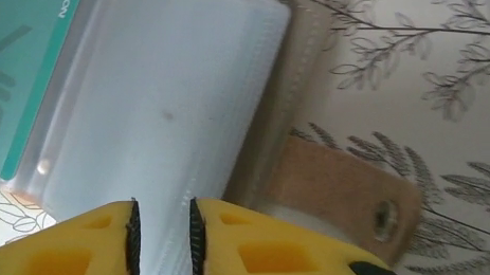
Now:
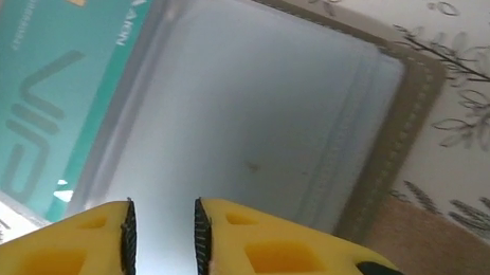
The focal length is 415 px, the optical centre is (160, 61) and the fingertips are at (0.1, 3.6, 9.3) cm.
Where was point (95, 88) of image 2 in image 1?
[41, 56]
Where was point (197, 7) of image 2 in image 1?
out of view
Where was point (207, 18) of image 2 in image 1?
out of view
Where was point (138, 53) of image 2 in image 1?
[78, 24]
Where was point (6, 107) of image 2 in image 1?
out of view
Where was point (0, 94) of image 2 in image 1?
out of view
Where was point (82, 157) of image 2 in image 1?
[30, 118]
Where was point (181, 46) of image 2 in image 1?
[113, 14]
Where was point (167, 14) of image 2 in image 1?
out of view
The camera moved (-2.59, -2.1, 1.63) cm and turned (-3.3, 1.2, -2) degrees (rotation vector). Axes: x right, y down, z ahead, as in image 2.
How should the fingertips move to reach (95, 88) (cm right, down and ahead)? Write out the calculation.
Same point in image 1: (41, 56)
Lens distortion: small
Without the rotation = (41, 56) rotated by (3.3, -1.2, 2) degrees = (32, 28)
Shift in x = 32 - 95 = -63 px
Pixels from centre = 32 - 160 = -128 px
Depth = (focal length * move right - pixels from centre * move ahead) / shift = (415 * (-2.59) - (-128) * 1.63) / (-63) = (-1074.85 - (-208.64)) / (-63) = -866.21 / (-63) = 13.7 cm
Right of the camera = (x - centre x) * depth / focal length = (95 - 160) * 13.7 / 415 = -2.1 cm
Down from the camera = (y - centre y) * depth / focal length = (88 - 61) * 13.7 / 415 = 0.9 cm
Offset = (right, down, depth) - fingertips = (-2.1, 0.9, 13.7) - (0.1, 3.6, 9.3) = (-2.2, -2.7, 4.4) cm
Between the fingers? no
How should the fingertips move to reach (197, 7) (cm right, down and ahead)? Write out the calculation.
Same point in image 1: out of view, so can't triangulate
Depth: about 12.9 cm
Right of the camera = (x - centre x) * depth / focal length = (197 - 160) * 12.9 / 415 = 1.2 cm
Down from the camera = (y - centre y) * depth / focal length = (7 - 61) * 12.9 / 415 = -1.7 cm
Offset = (right, down, depth) - fingertips = (1.2, -1.7, 12.9) - (0.1, 3.6, 9.3) = (1.1, -5.3, 3.6) cm
Between the fingers? no
